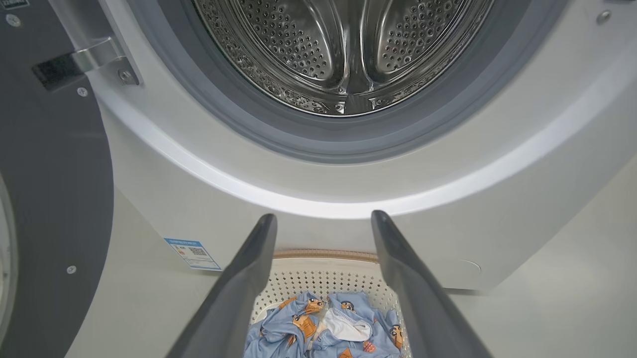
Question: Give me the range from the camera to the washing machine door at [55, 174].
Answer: Approximately 17.7 centimeters.

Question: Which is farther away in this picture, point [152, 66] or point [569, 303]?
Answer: Point [569, 303] is deeper.

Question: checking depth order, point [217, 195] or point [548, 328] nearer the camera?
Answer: Point [217, 195] is the nearer one.

